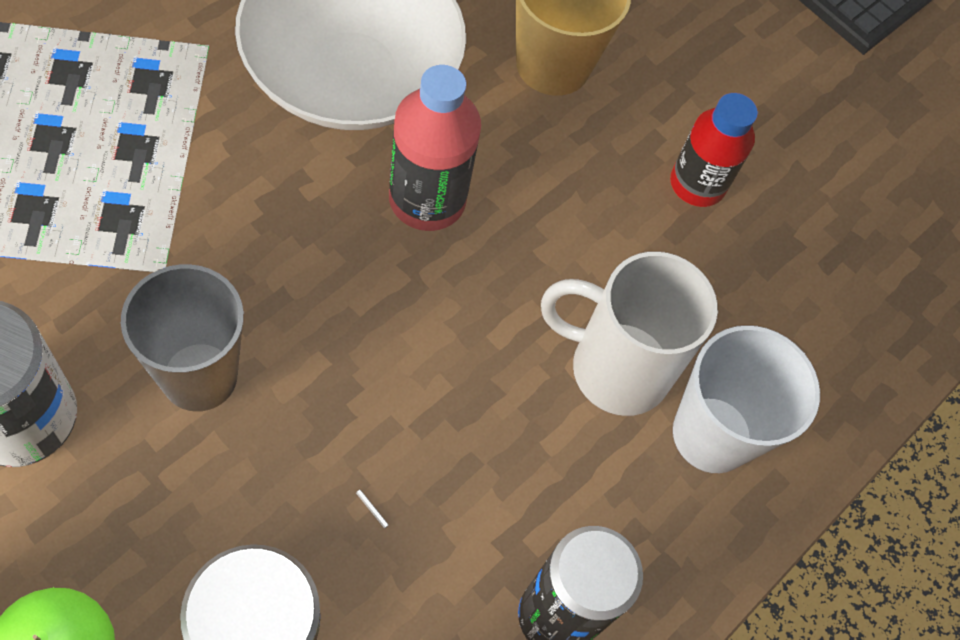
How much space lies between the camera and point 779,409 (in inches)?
30.63

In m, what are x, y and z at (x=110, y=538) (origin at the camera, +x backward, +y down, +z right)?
(-0.738, 0.143, -0.243)

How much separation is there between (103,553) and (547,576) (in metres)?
0.299

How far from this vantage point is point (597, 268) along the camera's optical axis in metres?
0.868

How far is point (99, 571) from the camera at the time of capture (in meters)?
0.728

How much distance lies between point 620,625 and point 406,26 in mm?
507

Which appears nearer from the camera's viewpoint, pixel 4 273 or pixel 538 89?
pixel 4 273

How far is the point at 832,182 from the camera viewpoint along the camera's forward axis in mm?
928

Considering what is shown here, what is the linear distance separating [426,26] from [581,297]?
264mm

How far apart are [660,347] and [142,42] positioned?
48.1 centimetres

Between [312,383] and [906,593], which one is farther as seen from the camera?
[906,593]

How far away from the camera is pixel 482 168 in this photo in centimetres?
89.5

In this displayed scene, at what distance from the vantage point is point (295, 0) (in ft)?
3.012

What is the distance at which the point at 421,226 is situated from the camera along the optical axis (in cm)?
85.9

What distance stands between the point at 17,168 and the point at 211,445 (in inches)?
10.61

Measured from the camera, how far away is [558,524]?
2.547ft

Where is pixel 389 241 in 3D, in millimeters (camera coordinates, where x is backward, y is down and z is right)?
(-857, -60, -69)

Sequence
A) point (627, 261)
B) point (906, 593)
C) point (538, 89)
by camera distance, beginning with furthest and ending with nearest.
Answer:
point (906, 593), point (538, 89), point (627, 261)

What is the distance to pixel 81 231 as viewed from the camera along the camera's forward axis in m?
0.831

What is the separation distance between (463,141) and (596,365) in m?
0.180

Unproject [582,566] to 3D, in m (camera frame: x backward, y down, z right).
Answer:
(-0.629, 0.138, 0.057)

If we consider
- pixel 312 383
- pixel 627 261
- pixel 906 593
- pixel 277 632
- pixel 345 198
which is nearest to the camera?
pixel 277 632

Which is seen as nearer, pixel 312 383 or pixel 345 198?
pixel 312 383
